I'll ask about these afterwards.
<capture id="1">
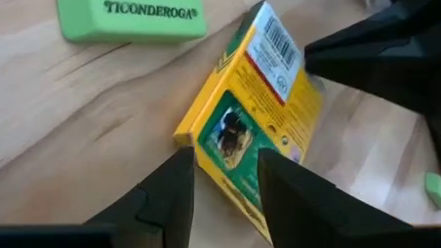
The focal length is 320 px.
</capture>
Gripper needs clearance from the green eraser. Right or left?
right
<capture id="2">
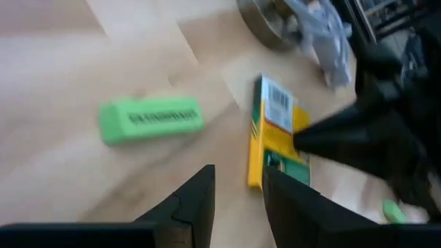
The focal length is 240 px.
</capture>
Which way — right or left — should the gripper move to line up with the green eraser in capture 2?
left
